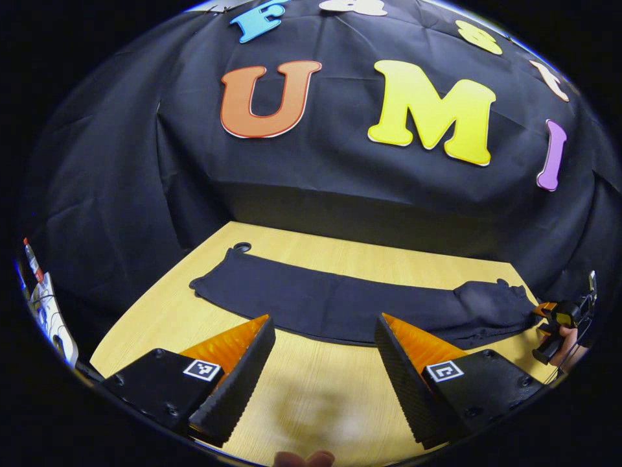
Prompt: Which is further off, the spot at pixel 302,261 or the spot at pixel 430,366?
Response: the spot at pixel 302,261

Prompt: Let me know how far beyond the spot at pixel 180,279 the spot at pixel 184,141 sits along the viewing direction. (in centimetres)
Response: 10.1 centimeters

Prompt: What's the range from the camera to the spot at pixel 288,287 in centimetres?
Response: 43.6 centimeters

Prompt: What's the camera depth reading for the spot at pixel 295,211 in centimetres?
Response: 61.8 centimeters

